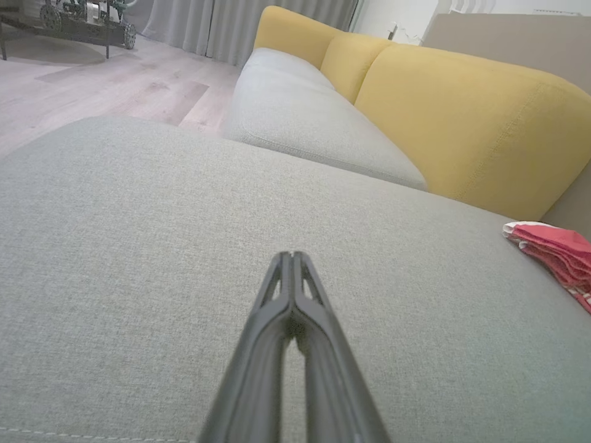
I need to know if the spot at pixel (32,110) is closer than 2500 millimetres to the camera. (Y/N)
Y
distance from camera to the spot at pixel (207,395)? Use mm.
approx. 189 millimetres
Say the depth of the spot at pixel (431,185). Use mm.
approx. 892 millimetres
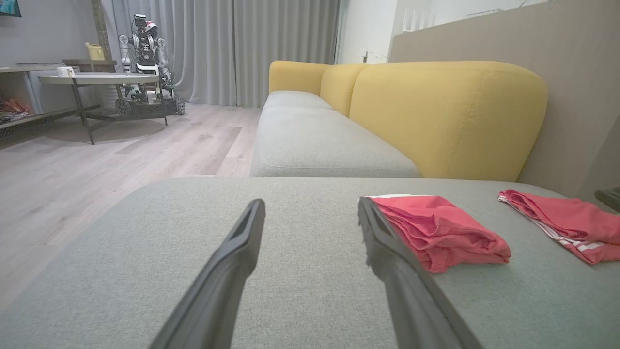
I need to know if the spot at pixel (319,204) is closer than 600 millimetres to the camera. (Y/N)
Y
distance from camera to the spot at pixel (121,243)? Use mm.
approx. 318 millimetres
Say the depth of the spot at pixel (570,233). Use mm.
approx. 365 millimetres
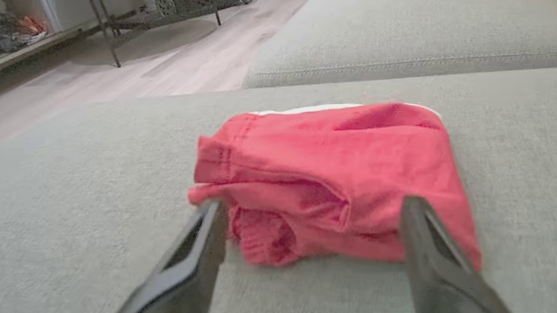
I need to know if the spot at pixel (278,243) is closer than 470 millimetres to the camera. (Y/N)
Y
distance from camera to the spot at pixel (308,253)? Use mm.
approx. 241 millimetres
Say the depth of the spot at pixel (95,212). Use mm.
approx. 350 millimetres
